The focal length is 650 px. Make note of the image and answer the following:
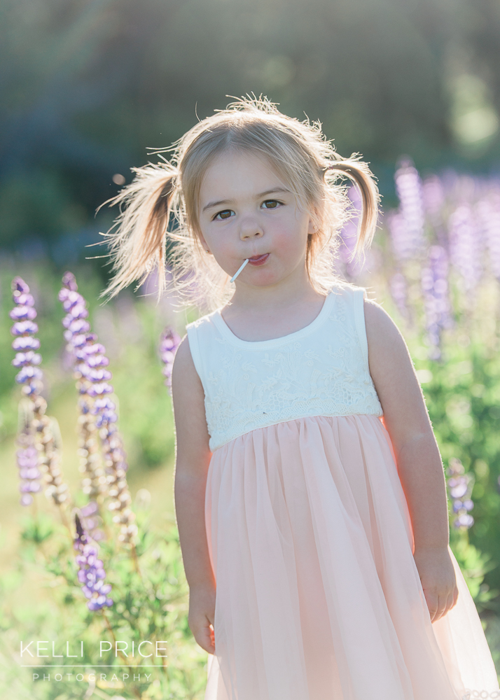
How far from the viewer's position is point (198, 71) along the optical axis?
55.7 feet

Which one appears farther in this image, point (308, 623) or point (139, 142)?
point (139, 142)

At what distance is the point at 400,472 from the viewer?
1.66 m

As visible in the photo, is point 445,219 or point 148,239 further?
point 445,219

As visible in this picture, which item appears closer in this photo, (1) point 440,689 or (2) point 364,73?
(1) point 440,689

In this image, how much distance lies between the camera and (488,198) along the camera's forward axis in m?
4.27

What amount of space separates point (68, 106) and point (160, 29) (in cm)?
384

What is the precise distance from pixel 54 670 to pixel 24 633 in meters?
0.25

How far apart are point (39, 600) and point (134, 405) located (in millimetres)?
1944

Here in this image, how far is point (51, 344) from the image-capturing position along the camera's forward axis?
6.57 meters

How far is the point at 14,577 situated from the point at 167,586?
0.62 meters

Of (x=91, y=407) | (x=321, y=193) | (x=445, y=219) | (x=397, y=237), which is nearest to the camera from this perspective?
(x=321, y=193)

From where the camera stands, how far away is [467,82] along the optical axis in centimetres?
2516

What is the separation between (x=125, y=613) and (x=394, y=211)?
10.1 feet

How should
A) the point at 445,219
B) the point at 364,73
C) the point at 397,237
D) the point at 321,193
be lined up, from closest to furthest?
the point at 321,193 → the point at 397,237 → the point at 445,219 → the point at 364,73

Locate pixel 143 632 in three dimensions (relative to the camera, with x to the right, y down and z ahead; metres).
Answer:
(-0.34, 0.90, 2.06)

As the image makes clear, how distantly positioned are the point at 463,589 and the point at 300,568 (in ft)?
1.57

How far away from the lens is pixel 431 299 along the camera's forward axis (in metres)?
3.02

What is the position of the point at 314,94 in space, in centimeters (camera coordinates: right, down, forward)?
(191, -761, 1936)

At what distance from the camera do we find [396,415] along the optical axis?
5.41 feet

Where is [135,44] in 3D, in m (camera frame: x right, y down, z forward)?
(-2.82, -7.54, 16.00)

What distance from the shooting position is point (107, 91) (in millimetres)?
15969

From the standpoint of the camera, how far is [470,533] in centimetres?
282
